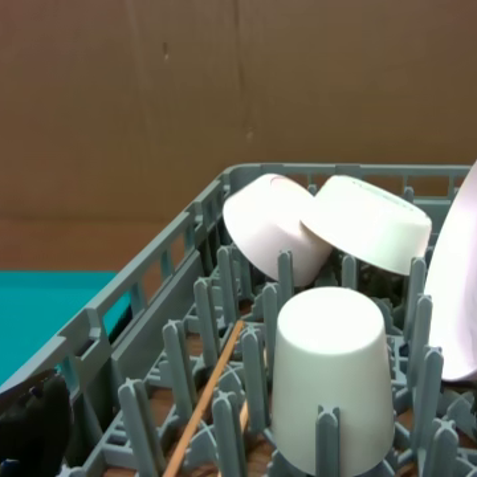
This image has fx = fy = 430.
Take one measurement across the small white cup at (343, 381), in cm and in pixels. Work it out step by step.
True span ~ 6.1 cm
Opposite edges: (273, 381), (390, 381)
Span in pixels = 390 - 273 = 117 px
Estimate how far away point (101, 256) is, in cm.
56.5
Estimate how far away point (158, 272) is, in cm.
38.7
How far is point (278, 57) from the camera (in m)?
0.54
